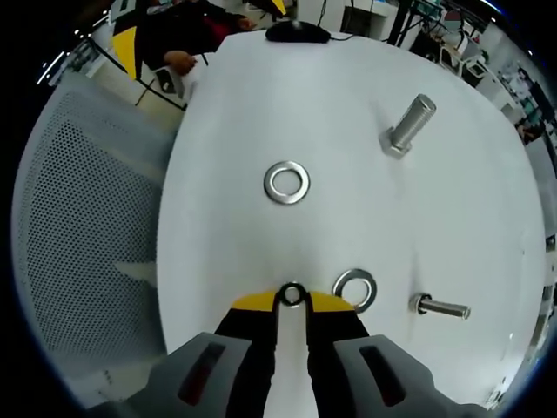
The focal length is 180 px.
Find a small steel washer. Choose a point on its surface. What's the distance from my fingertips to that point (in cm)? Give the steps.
Where the fingertips would meet: pixel (290, 297), depth ≈ 12.5 cm
Small steel washer: pixel (285, 165), depth ≈ 14.8 cm
Forward = object depth − fingertip depth = 14.8 − 12.5 = 2.3 cm
Right of the fingertips ≈ -0.4 cm
Down from the fingertips ≈ -10.0 cm
Distance = √(forward² + right² + down²) = √(2.3² + (-0.4)² + (-10.0)²) = 10.3 cm
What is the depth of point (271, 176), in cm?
14.6
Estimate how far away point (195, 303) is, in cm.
12.2
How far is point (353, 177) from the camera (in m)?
0.145
